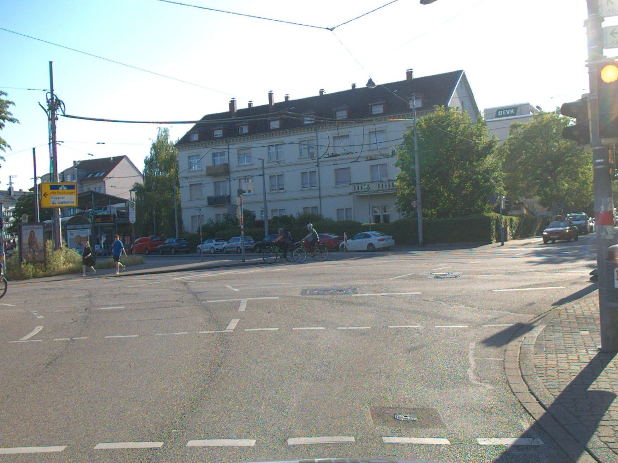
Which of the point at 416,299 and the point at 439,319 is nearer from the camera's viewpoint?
the point at 439,319

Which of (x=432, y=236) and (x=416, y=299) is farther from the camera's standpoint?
(x=432, y=236)

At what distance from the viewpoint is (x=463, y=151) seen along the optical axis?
158ft

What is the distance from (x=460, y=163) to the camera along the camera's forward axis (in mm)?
50306

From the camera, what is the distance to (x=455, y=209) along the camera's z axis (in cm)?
5110

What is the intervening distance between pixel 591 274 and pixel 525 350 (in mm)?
8828

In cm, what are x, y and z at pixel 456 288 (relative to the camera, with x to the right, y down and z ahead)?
(325, 120, 1368)

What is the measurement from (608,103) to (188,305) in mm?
8671

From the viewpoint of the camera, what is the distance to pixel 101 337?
370 inches

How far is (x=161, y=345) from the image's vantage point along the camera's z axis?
8.42 meters

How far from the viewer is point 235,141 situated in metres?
77.3

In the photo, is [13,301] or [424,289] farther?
[13,301]

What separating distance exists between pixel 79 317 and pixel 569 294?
9.44 metres

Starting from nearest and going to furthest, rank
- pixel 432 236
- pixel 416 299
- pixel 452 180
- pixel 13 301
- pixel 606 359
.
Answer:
pixel 606 359
pixel 416 299
pixel 13 301
pixel 432 236
pixel 452 180

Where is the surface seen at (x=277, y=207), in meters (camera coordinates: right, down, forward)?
(-3.76, -2.75, 74.70)

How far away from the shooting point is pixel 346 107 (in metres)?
70.2

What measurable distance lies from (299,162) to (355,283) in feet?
191

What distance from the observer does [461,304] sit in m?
11.4

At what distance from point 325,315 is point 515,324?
3.06 m

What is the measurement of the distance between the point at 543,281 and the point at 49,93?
89.3ft

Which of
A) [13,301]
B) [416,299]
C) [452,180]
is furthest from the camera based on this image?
[452,180]

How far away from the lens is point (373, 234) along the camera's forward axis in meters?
44.9

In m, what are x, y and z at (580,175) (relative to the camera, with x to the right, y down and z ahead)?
(32.77, -6.44, 74.80)
